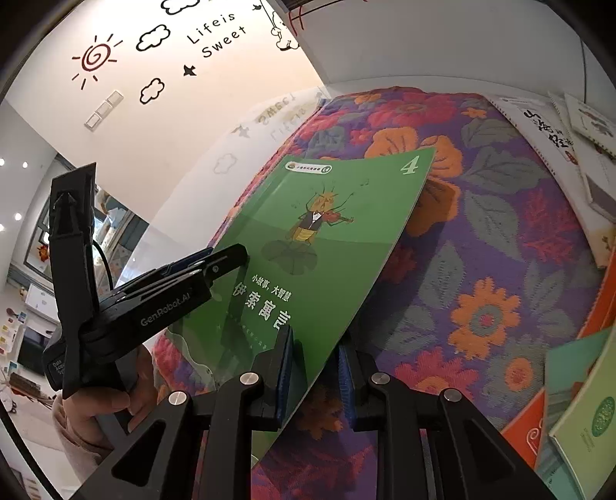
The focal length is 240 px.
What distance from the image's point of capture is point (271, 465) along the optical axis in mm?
110

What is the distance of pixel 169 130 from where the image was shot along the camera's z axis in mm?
1004

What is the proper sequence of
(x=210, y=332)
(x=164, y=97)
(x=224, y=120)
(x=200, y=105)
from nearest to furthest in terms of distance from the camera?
(x=210, y=332), (x=164, y=97), (x=200, y=105), (x=224, y=120)

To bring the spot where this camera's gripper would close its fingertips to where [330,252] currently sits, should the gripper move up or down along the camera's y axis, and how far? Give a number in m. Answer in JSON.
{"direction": "up", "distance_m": 0.048}

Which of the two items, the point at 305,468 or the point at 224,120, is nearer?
the point at 305,468

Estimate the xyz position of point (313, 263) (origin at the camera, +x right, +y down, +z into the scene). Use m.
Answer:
(0.002, -0.005, 0.145)

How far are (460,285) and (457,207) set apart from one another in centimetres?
5.7

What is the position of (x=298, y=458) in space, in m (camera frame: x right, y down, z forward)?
(-0.007, 0.109, 0.106)

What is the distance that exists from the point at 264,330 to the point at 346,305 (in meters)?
0.055

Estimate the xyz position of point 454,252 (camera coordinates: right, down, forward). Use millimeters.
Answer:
(85, -12, 121)

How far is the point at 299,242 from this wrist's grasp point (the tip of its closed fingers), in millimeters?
64

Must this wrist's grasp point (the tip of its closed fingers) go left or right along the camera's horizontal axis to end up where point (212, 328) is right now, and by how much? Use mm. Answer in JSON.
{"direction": "left", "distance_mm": 77}

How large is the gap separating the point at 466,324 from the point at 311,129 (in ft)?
0.881

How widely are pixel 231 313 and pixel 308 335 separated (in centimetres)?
7.0

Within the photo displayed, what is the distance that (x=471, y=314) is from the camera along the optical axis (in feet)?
0.336

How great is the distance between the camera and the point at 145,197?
1.081 metres

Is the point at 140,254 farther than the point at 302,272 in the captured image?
Yes

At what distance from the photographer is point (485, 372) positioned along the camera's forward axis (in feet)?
0.281

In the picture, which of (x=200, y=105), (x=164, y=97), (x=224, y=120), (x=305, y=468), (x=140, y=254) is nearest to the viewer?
(x=305, y=468)

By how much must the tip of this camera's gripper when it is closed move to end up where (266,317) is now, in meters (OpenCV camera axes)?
(-0.029, -0.008, 0.016)

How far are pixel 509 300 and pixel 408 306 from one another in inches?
2.39

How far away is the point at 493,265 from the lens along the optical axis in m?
0.106

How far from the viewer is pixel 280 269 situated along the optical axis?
0.156 meters

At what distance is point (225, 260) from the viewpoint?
0.160m

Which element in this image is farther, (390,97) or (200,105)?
(200,105)

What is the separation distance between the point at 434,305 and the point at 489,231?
0.201 feet

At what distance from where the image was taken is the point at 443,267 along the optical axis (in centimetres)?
12.1
